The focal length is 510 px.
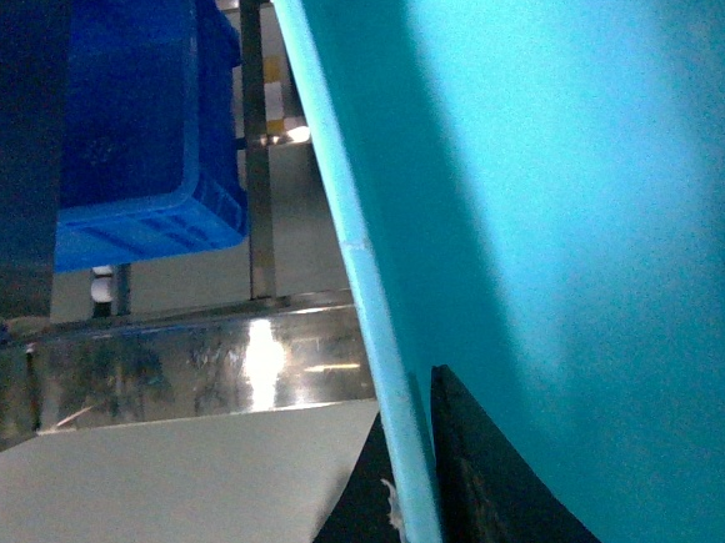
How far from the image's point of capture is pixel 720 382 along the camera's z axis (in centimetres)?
15.3

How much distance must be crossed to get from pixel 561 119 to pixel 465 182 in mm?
39

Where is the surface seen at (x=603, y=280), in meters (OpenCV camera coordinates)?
(0.075, 0.003, 0.156)

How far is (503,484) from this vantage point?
68mm

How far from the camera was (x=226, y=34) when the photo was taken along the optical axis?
66.6 cm

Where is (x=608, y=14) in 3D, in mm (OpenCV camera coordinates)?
(81, -85, 165)

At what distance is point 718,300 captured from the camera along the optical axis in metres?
0.156

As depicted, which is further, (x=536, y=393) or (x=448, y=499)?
(x=536, y=393)

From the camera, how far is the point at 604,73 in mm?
164

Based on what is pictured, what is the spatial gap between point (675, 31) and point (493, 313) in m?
0.111

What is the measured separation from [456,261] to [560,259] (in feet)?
0.107

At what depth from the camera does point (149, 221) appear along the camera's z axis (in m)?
0.518

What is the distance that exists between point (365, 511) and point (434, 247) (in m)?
0.102

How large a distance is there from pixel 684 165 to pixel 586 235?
1.58 inches

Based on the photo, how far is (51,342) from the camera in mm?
212

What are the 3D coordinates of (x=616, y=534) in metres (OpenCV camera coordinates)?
(0.072, 0.075, 0.141)

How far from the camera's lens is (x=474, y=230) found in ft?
0.519

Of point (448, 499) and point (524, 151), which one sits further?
point (524, 151)

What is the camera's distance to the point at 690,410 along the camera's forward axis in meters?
0.151

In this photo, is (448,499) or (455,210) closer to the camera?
(448,499)
